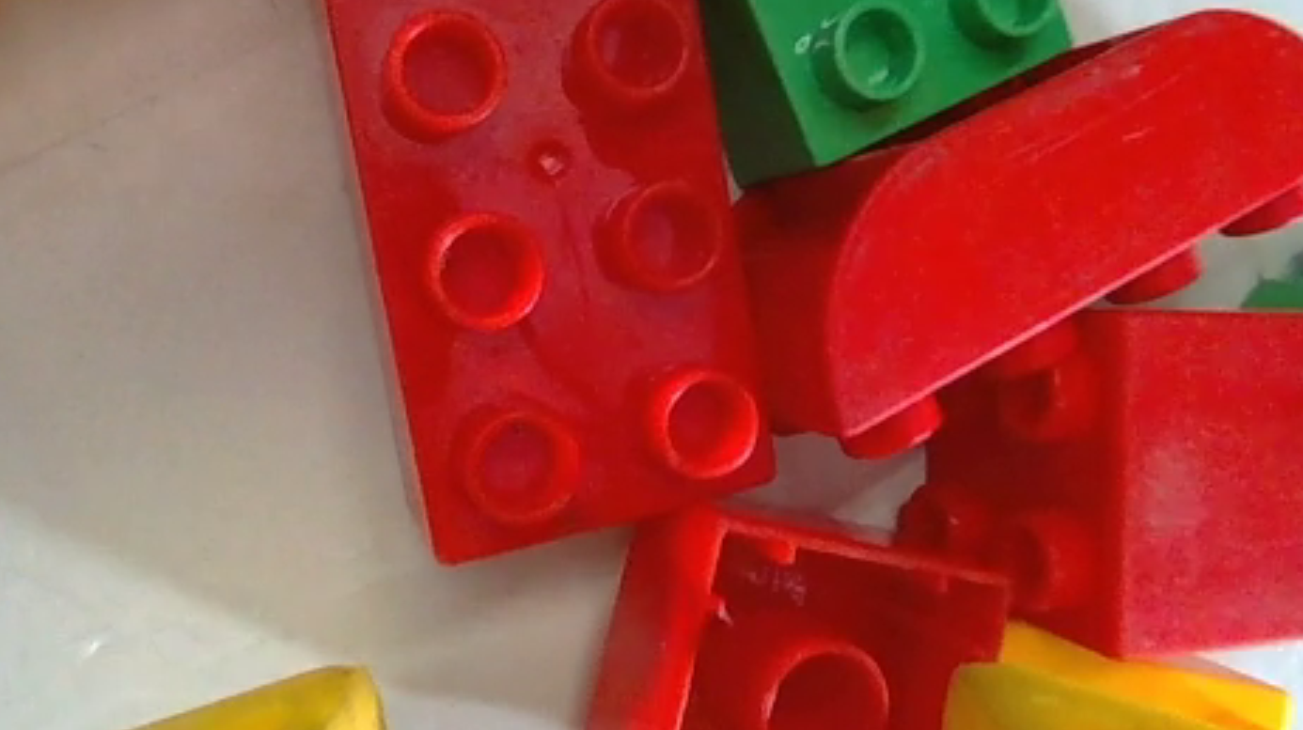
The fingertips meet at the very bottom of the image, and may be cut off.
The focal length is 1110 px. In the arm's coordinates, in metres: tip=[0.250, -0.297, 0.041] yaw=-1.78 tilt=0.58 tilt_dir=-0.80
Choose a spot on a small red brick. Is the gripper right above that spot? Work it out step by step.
Small red brick: pixel (785, 722)
Where the gripper would land: (655, 716)
Gap right in the image ≈ 0.013 m
Gap up in the image ≈ -0.002 m
Image right, in the arm's axes = (cos(yaw), sin(yaw)) = (cos(-1.78), sin(-1.78)) = (-0.208, -0.978)
Image up, in the arm's axes = (-sin(yaw), cos(yaw)) = (0.978, -0.208)
Move = gap right × image right + gap up × image up = 0.013 × (-0.208, -0.978) + (-0.002) × (0.978, -0.208) = (-0.005, -0.012) m
New position = tip + move = (0.250, -0.297) + (-0.005, -0.012) = (0.245, -0.309) m
Distance to move = √((-0.005)² + (-0.012)²) = 0.013 m
Lined up (within 0.02 m)? 0.013 < 0.02, so yes
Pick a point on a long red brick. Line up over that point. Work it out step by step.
Long red brick: pixel (520, 156)
Where the gripper would land: (655, 716)
Gap right in the image ≈ -0.011 m
Gap up in the image ≈ 0.048 m
Image right, in the arm's axes = (cos(yaw), sin(yaw)) = (cos(-1.78), sin(-1.78)) = (-0.208, -0.978)
Image up, in the arm's axes = (-sin(yaw), cos(yaw)) = (0.978, -0.208)
Move = gap right × image right + gap up × image up = -0.011 × (-0.208, -0.978) + 0.048 × (0.978, -0.208) = (0.049, 0.001) m
New position = tip + move = (0.250, -0.297) + (0.049, 0.001) = (0.299, -0.296) m
Distance to move = √(0.049² + 0.001²) = 0.049 m
Already lined up (within 0.02 m)? 0.049 ≥ 0.02, so no
